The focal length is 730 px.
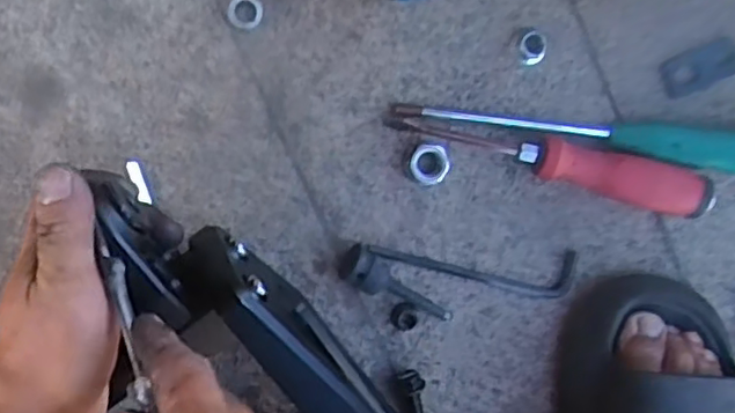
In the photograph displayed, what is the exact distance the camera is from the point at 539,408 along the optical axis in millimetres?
487

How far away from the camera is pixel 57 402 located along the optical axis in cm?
29.5

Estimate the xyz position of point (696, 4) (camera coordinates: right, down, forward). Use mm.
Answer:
(213, -131, 476)

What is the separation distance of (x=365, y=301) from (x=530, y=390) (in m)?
0.13

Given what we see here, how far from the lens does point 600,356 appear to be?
463mm

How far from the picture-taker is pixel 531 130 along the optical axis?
1.514 ft

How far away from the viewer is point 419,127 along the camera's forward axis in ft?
1.50

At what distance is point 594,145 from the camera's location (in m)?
0.47

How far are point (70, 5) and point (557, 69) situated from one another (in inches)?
11.76

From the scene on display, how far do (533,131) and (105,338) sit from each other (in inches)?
11.14

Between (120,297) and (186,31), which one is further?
(186,31)

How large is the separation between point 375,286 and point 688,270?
214 millimetres

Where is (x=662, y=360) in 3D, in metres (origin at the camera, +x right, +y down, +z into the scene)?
(0.183, 0.095, 0.455)

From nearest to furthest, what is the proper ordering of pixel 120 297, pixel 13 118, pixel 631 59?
pixel 120 297 → pixel 13 118 → pixel 631 59

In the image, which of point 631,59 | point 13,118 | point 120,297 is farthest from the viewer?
point 631,59

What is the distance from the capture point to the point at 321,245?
1.513 feet

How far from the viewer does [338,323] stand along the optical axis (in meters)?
0.47

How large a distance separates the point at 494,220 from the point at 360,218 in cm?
8.7

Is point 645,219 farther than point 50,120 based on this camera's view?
Yes

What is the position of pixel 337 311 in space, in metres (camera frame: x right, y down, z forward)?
(-0.019, 0.067, 0.467)

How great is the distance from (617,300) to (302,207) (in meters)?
0.21

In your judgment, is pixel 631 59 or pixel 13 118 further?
pixel 631 59

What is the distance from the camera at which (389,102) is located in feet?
1.50
